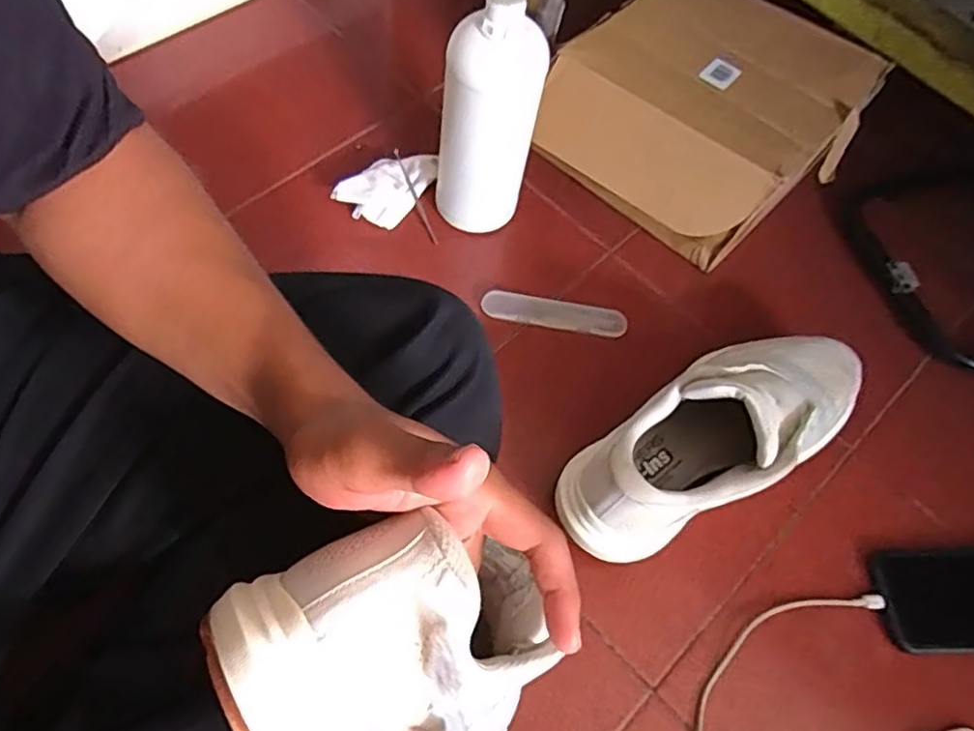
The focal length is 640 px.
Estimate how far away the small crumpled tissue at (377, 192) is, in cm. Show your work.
Edges: (337, 183), (434, 183)
Physical size ≈ 10.4 cm
Apparent size = 434 - 337 = 97 px
Depth = focal length · physical size / apparent size = 640 · 10.4 / 97 = 68.6 cm
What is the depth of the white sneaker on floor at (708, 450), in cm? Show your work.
Edges: (576, 546), (843, 343)
Physical size ≈ 27.8 cm
Apparent size = √((843 - 576)² + (546 - 343)²) = 335 px
Depth = focal length · physical size / apparent size = 640 · 27.8 / 335 = 53.1 cm
